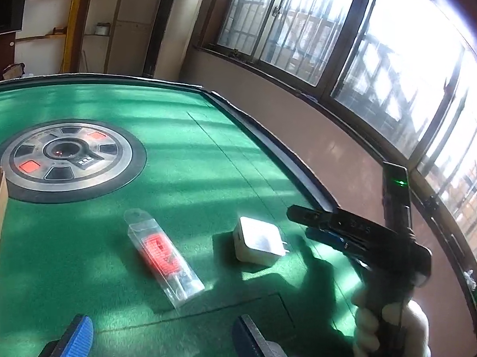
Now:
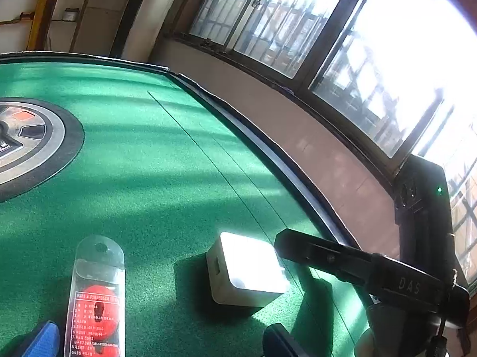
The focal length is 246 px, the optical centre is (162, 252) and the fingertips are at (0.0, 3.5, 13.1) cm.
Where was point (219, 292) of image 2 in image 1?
[239, 252]
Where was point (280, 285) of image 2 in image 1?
[281, 250]
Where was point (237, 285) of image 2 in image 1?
[250, 246]
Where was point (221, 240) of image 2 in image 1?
[241, 220]
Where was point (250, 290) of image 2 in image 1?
[259, 251]
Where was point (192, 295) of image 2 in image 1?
[224, 255]
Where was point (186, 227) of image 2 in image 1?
[220, 215]
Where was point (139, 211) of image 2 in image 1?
[189, 205]
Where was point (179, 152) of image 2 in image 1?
[214, 165]
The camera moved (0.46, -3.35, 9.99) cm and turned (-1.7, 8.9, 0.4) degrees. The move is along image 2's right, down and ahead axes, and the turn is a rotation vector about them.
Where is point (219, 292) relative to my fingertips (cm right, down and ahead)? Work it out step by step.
Same point in image 1: (239, 252)
Lens distortion: small
Corrected for the turn = (239, 252) rotated by (1.7, -8.9, -0.4) degrees = (199, 244)
Disparity in y = 244 - 292 = -48 px
Pixels from centre = 244 - 252 = -8 px
Depth = (focal length · move down - pixels from centre · move ahead) / disparity = (246 · (-3.35) - (-8) · 9.99) / (-48) = (-824.1 - (-79.92)) / (-48) = -744.18 / (-48) = 15.5 cm
Right of the camera = (x - centre x) · depth / focal length = (219 - 162) · 15.5 / 246 = 3.6 cm
Down from the camera = (y - centre y) · depth / focal length = (292 - 252) · 15.5 / 246 = 2.5 cm
From the fingertips = (right, down, depth) - fingertips = (3.6, 2.5, 15.5) - (0.0, 3.5, 13.1) = (3.6, -1.0, 2.4) cm
Between the fingers? no
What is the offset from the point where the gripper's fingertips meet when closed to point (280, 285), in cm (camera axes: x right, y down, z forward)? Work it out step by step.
Same point in image 1: (281, 250)
Lens distortion: large, but it has little effect on this depth
Corrected for the turn = (281, 250) rotated by (1.7, -8.9, -0.4) degrees = (237, 242)
Disparity in x = 237 - 280 = -43 px
Pixels from centre = 237 - 162 = 75 px
Depth = (focal length · move right - pixels from centre · move ahead) / disparity = (246 · 0.46 - 75 · 9.99) / (-43) = (113.16 - 749.25) / (-43) = -636.09 / (-43) = 14.8 cm
Right of the camera ≈ 7.9 cm
Down from the camera ≈ 2.2 cm
From the fingertips = (right, down, depth) - fingertips = (7.9, 2.2, 14.8) - (0.0, 3.5, 13.1) = (7.9, -1.3, 1.7) cm
Between the fingers? no
